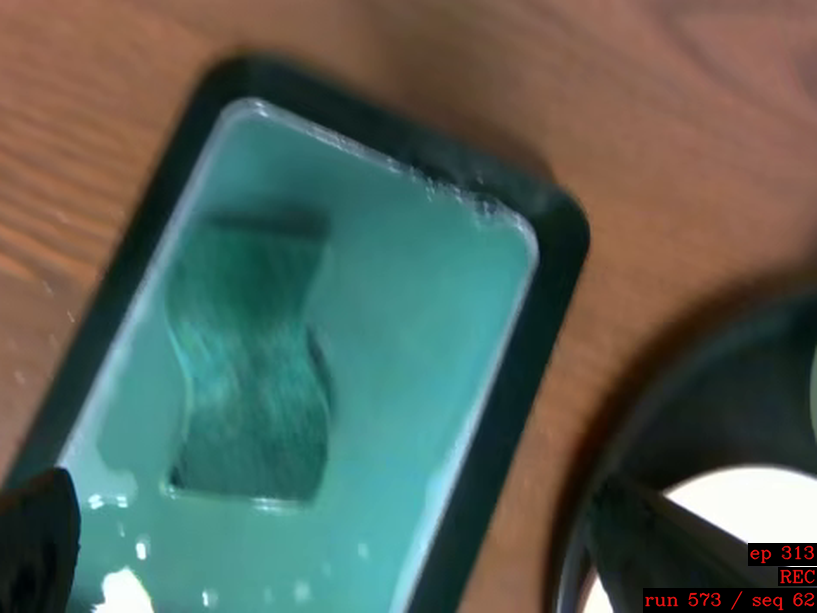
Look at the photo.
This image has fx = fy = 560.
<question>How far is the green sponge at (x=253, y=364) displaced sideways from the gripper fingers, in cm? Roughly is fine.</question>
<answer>From here, 4 cm left.</answer>
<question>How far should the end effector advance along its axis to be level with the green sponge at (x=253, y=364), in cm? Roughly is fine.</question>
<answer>It's 15 cm.</answer>
